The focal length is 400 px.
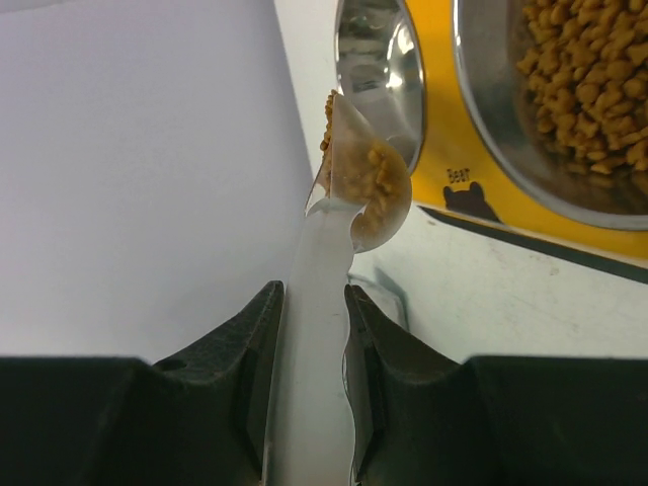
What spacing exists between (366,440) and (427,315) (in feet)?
1.09

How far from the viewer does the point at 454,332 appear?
35.5 cm

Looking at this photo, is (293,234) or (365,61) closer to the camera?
(365,61)

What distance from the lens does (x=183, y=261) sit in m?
0.73

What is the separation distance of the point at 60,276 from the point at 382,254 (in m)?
0.56

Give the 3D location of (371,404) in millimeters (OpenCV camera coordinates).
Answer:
(9, 30, 73)

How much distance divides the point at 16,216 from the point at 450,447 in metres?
0.78

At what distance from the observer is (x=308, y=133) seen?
0.65 metres

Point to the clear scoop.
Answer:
[326,238]

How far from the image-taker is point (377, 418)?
2.60 inches

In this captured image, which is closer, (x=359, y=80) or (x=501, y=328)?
(x=501, y=328)

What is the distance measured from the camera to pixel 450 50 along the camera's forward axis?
184 mm

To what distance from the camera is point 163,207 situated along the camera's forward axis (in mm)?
699

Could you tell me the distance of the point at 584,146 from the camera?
5.70 inches

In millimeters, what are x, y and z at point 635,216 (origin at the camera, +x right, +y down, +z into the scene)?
(98, -8, 123)

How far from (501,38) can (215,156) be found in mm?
605

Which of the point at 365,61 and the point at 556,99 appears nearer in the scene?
the point at 556,99

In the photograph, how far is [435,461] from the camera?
0.152ft
